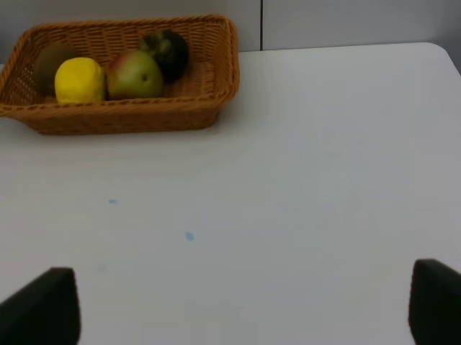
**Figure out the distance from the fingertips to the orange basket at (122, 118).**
0.436 m.

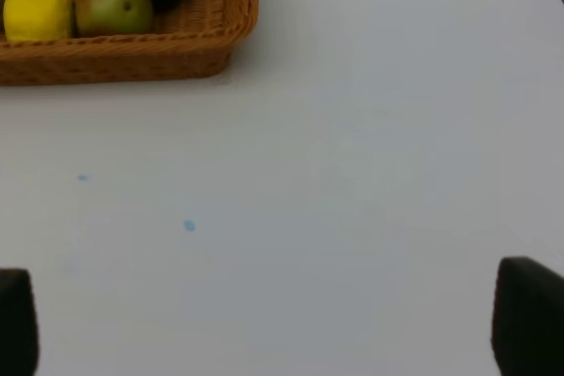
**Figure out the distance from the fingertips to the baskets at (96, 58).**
0.428 m.

